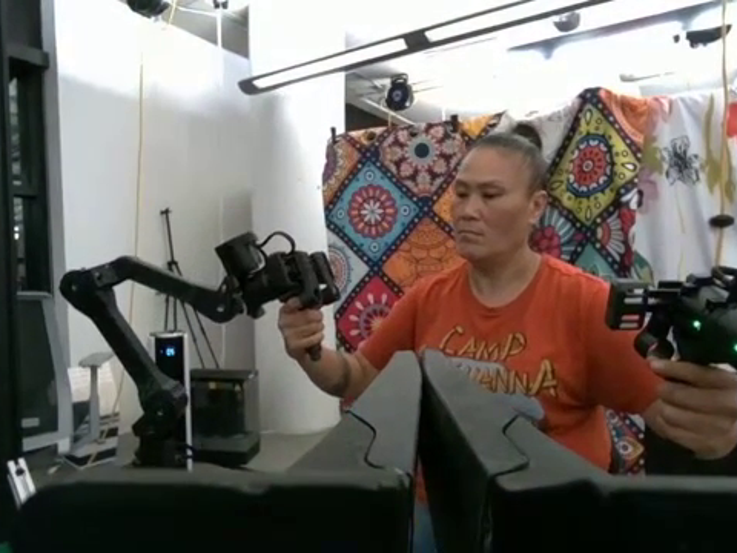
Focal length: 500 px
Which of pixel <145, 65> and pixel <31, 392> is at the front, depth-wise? pixel <31, 392>
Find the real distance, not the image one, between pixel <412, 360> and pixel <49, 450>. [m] 2.48 m
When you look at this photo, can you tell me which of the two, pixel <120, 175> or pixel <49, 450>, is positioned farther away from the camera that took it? pixel <120, 175>
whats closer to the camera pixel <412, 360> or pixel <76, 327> pixel <412, 360>
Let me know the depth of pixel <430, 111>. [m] 3.60 m
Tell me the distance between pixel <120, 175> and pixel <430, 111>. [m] 2.14 m
